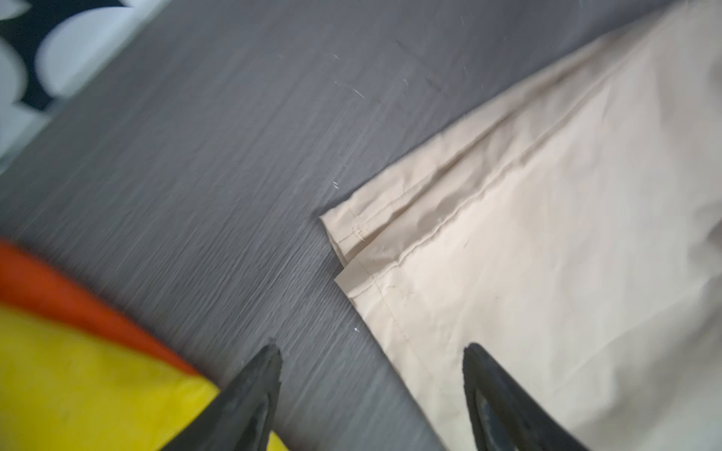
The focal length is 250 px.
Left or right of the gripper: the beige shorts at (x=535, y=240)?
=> right
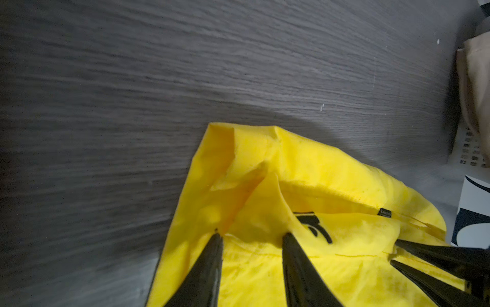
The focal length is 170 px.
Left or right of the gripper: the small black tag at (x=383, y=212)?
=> right
